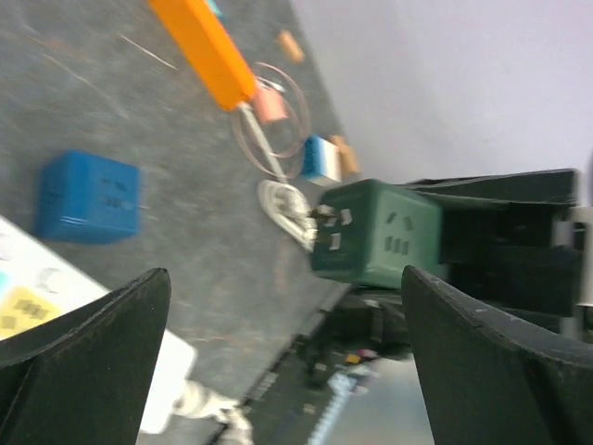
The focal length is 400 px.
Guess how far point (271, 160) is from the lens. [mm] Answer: Roughly 557 mm.
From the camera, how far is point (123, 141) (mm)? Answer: Roughly 392 mm.
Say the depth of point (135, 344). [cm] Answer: Roughly 11.4 cm.
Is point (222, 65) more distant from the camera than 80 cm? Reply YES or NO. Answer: NO.
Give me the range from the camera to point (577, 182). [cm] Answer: Roughly 23.2 cm.
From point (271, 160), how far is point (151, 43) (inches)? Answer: Roughly 8.1 in.
